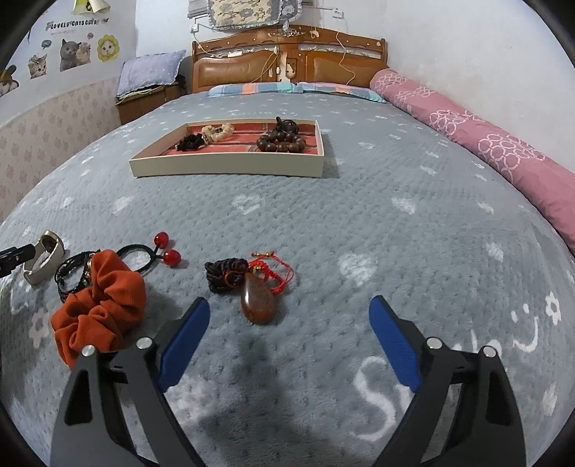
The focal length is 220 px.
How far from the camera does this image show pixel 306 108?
80.0 centimetres

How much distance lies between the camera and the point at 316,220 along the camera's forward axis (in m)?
0.234

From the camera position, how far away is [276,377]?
0.113 metres

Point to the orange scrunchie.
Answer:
(99, 305)

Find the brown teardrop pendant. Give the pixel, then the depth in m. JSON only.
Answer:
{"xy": [260, 301], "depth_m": 0.143}

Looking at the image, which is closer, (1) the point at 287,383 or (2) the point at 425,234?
(1) the point at 287,383

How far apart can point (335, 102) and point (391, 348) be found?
1222mm

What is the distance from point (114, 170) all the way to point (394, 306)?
0.547 meters

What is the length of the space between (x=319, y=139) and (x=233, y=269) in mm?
296

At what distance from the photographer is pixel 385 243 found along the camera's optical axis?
0.203m

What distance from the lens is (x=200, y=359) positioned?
0.117m

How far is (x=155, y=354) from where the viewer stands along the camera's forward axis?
2.46 inches

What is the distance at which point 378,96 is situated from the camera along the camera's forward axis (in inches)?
50.07

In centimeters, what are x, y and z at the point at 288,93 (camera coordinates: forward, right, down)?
(126.3, 0.2, -95.3)

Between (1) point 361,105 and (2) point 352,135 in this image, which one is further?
(1) point 361,105

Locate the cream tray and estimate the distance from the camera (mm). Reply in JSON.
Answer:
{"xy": [226, 167], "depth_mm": 304}

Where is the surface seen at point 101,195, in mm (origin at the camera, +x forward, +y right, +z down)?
(281, -327, -71)

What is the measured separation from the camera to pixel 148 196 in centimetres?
27.1

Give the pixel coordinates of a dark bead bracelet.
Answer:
(282,142)

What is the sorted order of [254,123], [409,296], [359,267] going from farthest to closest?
1. [254,123]
2. [359,267]
3. [409,296]

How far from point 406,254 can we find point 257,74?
6.340 feet
